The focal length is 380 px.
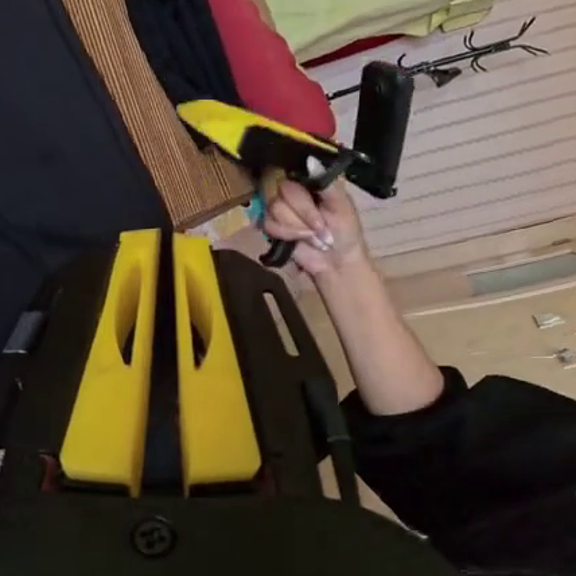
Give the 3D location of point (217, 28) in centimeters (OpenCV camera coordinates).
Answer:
(-7.2, -32.9, 40.7)

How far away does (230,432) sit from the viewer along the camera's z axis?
7.1 centimetres

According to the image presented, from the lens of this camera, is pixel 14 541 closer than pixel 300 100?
Yes

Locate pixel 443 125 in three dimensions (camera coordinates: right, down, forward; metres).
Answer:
(0.899, -0.837, 1.931)

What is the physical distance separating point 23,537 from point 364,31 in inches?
81.79

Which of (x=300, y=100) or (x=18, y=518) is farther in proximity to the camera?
(x=300, y=100)

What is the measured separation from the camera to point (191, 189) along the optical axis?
1.464ft

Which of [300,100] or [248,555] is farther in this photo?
[300,100]

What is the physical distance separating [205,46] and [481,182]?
2.020 metres

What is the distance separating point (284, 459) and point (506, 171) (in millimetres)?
2343

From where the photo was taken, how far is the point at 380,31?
1.642m

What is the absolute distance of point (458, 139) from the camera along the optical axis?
1.941 meters

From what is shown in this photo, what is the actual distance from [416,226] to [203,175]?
2.016 metres

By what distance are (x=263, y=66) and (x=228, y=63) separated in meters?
0.054

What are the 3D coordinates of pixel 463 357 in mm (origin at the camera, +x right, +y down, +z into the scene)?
(621, 245, 1288)

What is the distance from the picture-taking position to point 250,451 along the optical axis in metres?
0.069

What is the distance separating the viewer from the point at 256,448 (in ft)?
0.229

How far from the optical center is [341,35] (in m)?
1.611

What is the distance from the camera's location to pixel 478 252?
2.129 metres

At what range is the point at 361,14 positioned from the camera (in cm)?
149.8

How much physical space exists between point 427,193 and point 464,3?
3.428 ft
